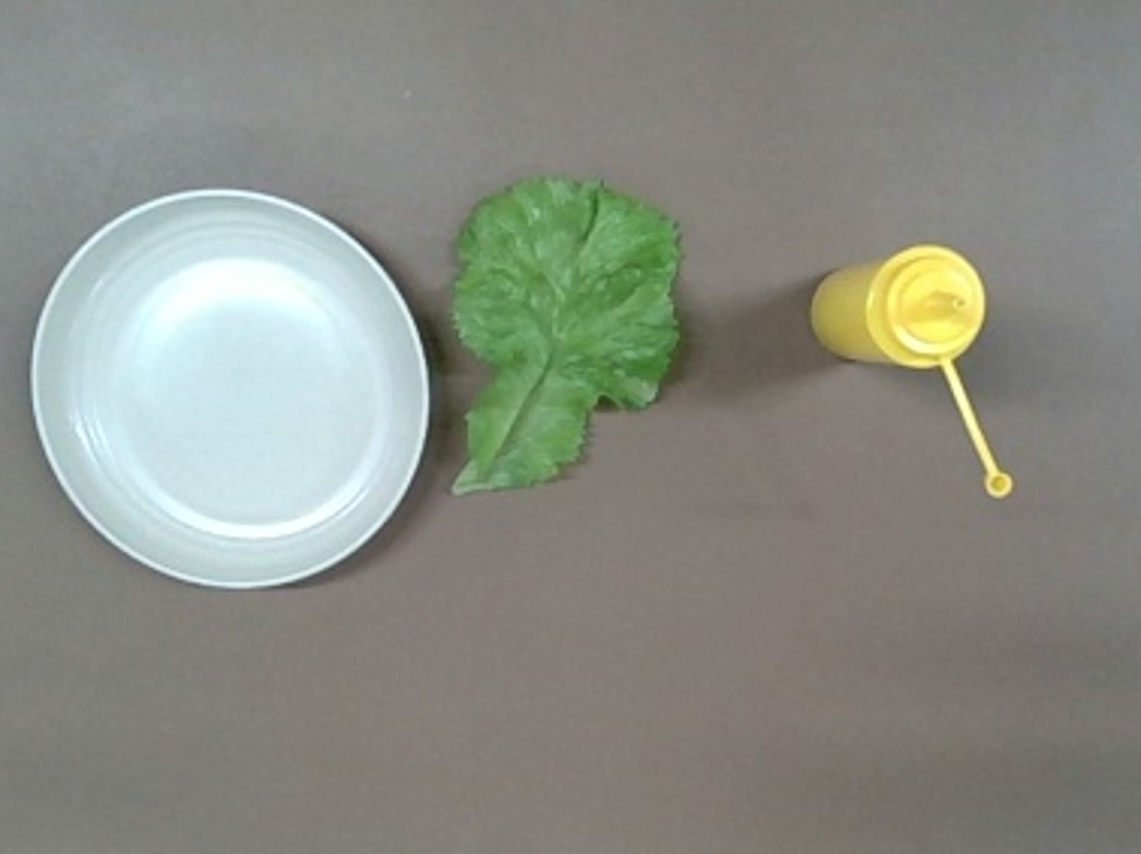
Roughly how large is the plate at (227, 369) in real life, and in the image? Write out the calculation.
Real span ~ 19.9 cm
Edge pixels: (230, 191), (230, 586)
Span in pixels = 586 - 191 = 395 px
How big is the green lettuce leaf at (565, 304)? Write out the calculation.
Real span ~ 14.1 cm
Edge pixels: (565, 182), (565, 466)
Span in pixels = 466 - 182 = 284 px
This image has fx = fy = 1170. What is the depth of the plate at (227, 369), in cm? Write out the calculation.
Distance from the camera = focal length * real span / span in pixels = 1170 * 19.9 / 395 = 58.9 cm
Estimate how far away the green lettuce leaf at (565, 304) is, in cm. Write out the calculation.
Distance from the camera = focal length * real span / span in pixels = 1170 * 14.1 / 284 = 58.1 cm
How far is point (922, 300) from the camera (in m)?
0.446
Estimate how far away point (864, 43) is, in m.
0.576
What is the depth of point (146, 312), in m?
0.595
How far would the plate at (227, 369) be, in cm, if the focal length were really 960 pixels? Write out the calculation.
Distance from the camera = focal length * real span / span in pixels = 960 * 19.9 / 395 = 48.4 cm
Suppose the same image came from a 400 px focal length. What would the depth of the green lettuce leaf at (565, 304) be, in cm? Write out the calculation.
Distance from the camera = focal length * real span / span in pixels = 400 * 14.1 / 284 = 19.9 cm
